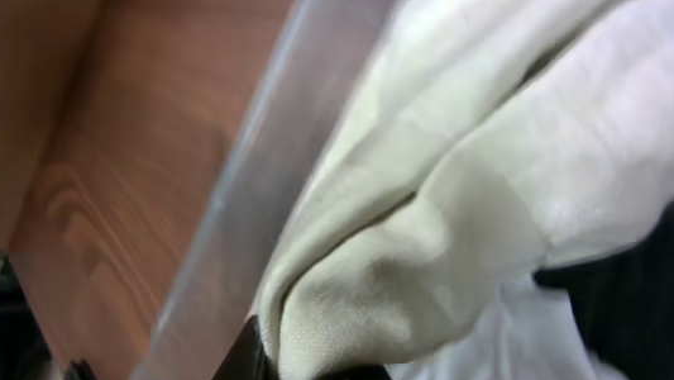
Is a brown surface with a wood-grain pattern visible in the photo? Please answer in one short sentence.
Yes, a brown surface with a wood-grain pattern is visible.
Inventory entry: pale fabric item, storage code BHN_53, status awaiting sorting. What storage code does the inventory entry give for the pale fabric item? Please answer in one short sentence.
The storage code given is BHN_53.
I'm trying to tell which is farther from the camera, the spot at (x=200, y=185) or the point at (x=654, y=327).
The spot at (x=200, y=185).
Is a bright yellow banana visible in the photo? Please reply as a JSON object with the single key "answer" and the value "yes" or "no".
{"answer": "no"}
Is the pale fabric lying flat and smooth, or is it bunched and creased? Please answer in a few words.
Bunched and creased
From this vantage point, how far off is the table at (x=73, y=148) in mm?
653mm.
